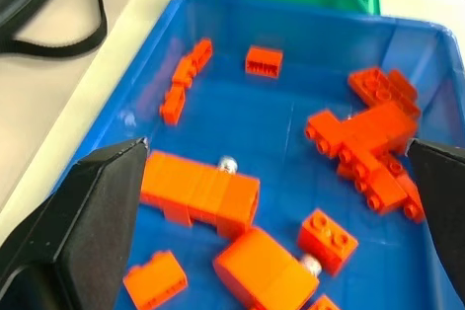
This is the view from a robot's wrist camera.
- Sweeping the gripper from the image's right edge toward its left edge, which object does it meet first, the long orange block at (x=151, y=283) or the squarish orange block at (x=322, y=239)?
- The squarish orange block
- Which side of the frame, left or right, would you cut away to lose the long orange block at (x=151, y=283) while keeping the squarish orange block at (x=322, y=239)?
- Left
